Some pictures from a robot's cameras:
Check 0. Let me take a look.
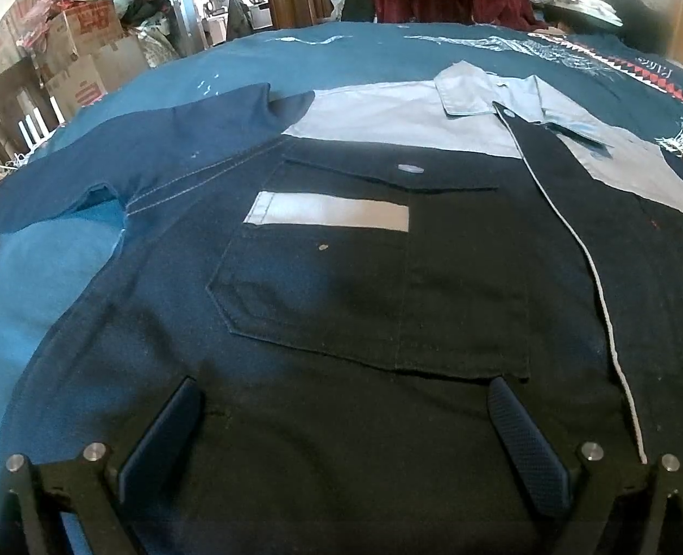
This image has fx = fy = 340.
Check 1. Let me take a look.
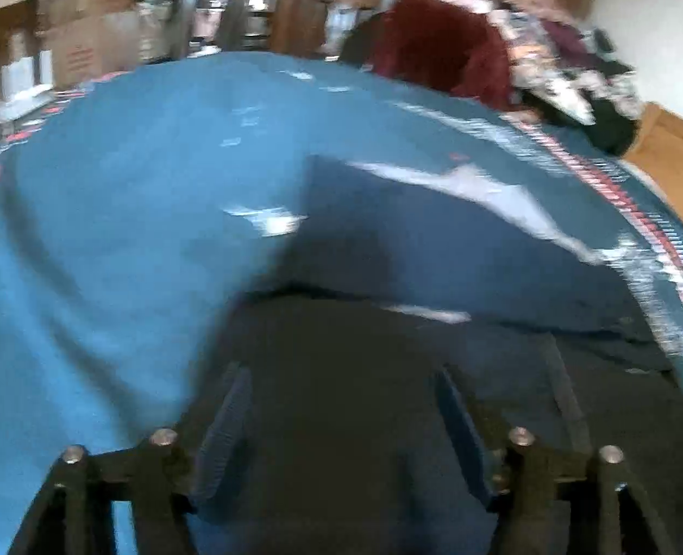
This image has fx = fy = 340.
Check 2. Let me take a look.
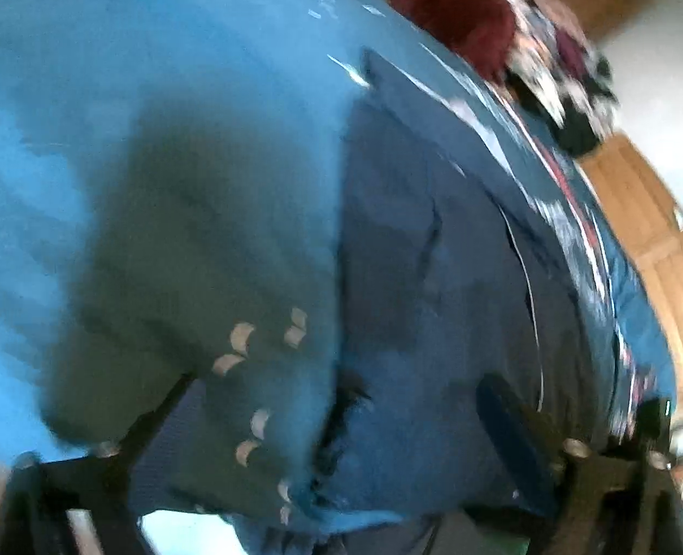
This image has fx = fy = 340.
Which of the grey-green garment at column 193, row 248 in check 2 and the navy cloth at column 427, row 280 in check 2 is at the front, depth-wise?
The grey-green garment
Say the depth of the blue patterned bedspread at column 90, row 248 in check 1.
About 7.5 inches
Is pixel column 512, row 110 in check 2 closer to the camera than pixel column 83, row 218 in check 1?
No
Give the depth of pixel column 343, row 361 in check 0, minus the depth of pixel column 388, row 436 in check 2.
-1.8 inches
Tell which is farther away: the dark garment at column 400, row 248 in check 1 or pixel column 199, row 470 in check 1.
The dark garment at column 400, row 248 in check 1
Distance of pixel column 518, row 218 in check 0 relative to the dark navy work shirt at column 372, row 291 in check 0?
About 3.5 inches
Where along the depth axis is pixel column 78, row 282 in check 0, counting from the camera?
About 5.4 inches
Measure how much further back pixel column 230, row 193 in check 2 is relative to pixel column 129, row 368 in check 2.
About 2.3 inches
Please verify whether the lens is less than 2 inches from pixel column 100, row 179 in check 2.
No
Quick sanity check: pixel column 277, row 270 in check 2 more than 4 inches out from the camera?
Yes
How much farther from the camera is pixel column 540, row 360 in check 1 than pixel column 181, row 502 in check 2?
5.8 inches
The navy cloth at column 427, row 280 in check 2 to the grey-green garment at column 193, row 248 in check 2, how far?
About 5.9 inches
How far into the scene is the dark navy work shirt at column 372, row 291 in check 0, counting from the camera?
About 4.7 inches
